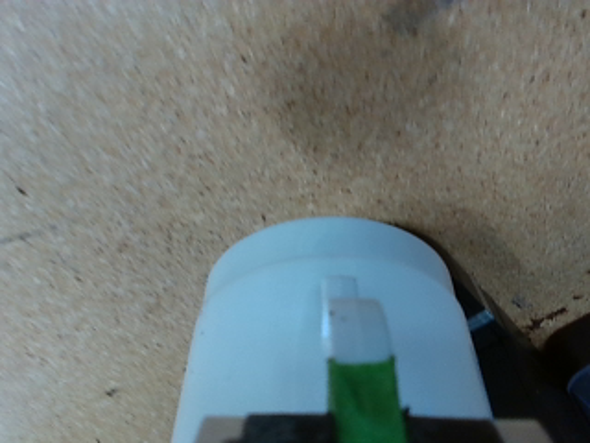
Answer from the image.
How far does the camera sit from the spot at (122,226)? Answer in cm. The depth is 26.1 cm.
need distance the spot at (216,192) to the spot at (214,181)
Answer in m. ~0.006 m
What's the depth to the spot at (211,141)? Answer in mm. Depth: 239 mm.
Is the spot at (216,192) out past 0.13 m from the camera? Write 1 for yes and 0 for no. 1
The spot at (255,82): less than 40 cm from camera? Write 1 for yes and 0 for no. 1
